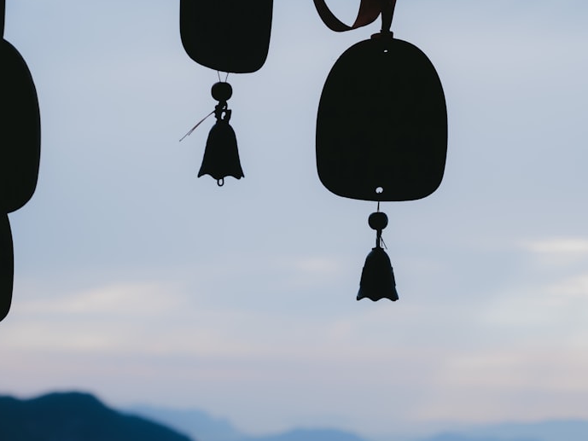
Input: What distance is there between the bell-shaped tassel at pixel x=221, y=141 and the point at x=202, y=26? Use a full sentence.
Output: As the crow flies, the bell-shaped tassel at pixel x=221, y=141 to the point at x=202, y=26 is 81 mm.
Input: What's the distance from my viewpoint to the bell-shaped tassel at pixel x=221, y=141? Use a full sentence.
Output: The bell-shaped tassel at pixel x=221, y=141 is at a depth of 649 mm.
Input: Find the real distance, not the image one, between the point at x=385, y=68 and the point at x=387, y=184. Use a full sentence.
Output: Measured point to point, the point at x=385, y=68 and the point at x=387, y=184 are 49 mm apart.
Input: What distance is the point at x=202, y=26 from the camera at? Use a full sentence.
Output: The depth of the point at x=202, y=26 is 579 mm.
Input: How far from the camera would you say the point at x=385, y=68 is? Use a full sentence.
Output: The distance between the lens and the point at x=385, y=68 is 609 mm.
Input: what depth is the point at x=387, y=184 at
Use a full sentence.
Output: Seen from the camera, the point at x=387, y=184 lies at a depth of 614 mm.
